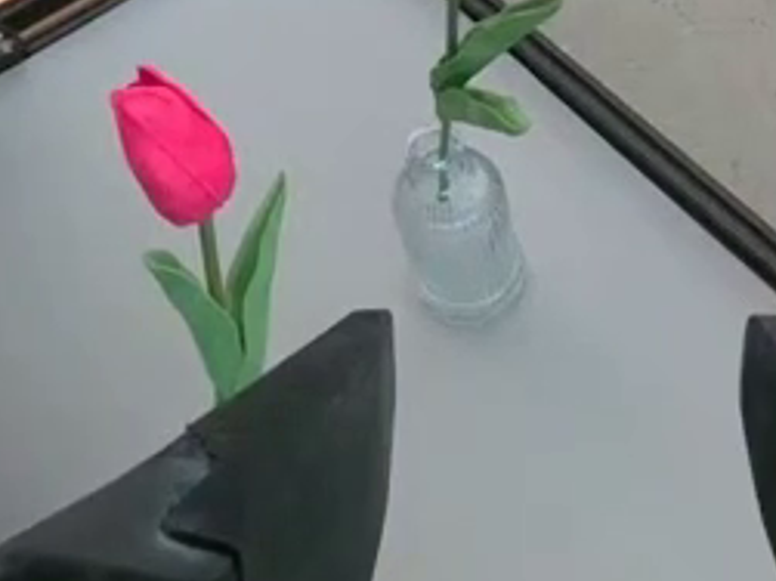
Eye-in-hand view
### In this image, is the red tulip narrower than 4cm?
Yep

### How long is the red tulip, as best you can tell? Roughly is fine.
Around 4cm

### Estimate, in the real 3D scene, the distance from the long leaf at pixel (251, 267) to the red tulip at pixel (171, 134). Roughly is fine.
Around 5cm

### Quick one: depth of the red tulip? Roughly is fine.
Around 28cm

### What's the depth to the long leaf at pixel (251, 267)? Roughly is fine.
Around 31cm

